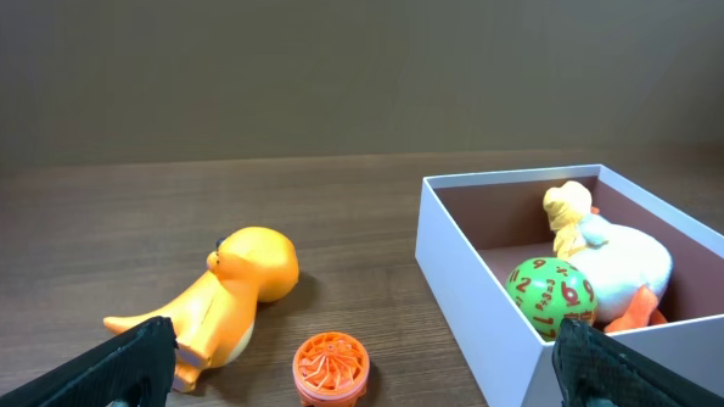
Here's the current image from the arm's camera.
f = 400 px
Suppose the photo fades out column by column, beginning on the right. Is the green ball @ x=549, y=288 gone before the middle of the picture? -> Yes.
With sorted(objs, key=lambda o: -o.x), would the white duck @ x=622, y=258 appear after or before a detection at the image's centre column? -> Before.
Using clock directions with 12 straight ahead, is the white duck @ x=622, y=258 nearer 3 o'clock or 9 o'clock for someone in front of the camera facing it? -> 9 o'clock.
